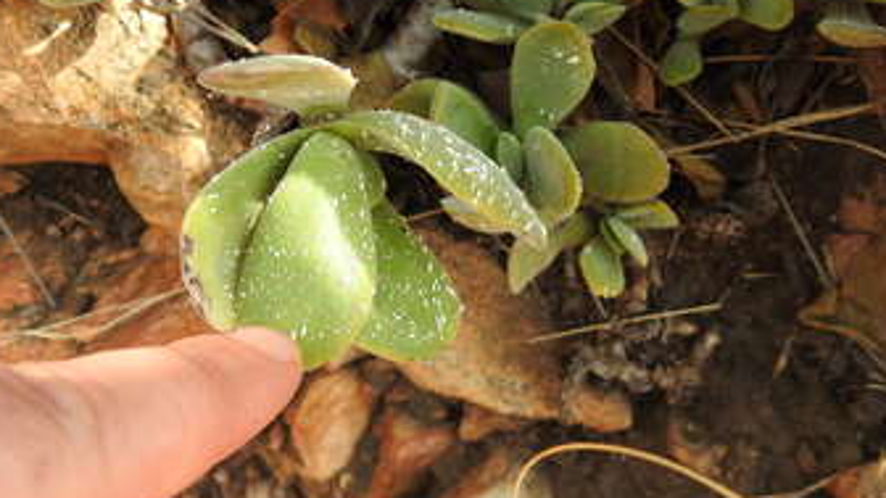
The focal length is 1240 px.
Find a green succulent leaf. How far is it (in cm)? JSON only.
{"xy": [312, 254], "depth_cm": 16.2}
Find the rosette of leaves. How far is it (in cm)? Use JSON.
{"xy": [333, 220], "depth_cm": 16.6}
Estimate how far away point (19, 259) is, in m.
0.243
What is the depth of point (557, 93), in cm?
18.7
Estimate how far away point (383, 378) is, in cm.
23.3
